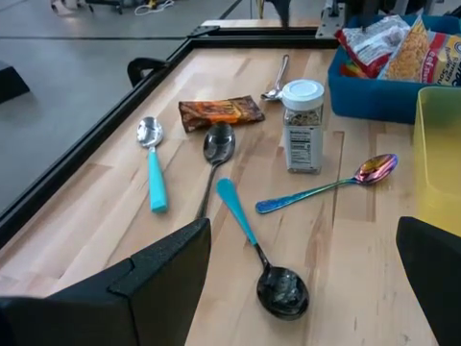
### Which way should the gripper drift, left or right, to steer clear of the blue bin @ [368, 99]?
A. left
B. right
A

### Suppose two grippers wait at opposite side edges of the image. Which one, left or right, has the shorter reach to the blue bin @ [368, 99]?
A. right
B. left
A

